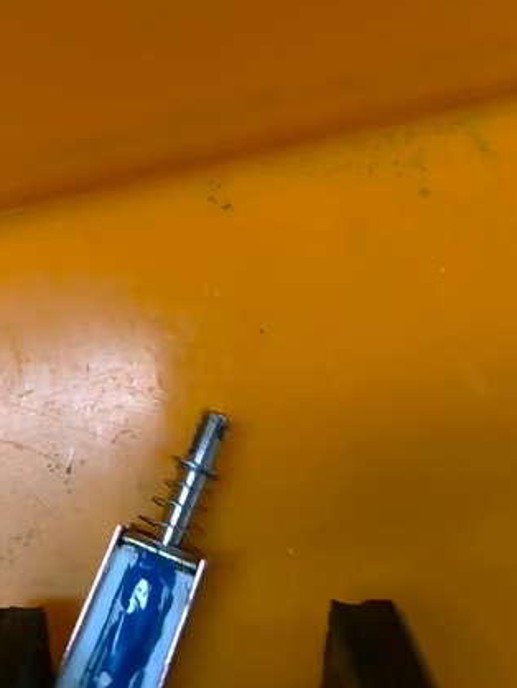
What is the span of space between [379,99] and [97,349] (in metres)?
0.07

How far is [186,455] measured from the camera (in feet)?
0.37

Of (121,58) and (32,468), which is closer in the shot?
(121,58)

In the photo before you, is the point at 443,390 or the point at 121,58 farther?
the point at 443,390

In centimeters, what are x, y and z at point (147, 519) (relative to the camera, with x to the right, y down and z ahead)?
(-1.9, 3.0, 11.1)

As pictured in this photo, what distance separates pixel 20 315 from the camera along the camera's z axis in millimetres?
118

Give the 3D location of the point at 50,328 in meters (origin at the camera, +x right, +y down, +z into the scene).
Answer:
(-0.039, -0.003, 0.118)

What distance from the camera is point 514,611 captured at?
0.11m

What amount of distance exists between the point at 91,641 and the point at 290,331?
0.200 ft

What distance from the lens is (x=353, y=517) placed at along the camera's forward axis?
0.374 ft

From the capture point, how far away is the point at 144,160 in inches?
4.67

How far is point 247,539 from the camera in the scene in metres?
0.11

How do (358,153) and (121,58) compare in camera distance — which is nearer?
(121,58)

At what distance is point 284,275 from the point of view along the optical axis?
12.2 centimetres

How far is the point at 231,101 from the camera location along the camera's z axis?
0.11 meters

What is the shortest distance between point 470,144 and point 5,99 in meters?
0.09

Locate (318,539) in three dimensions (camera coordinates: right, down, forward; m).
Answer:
(0.010, 0.033, 0.113)

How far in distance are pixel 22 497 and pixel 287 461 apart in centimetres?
4.7

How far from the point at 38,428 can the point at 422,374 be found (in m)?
0.07

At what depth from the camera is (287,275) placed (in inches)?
4.81

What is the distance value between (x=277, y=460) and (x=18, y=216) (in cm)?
6.7
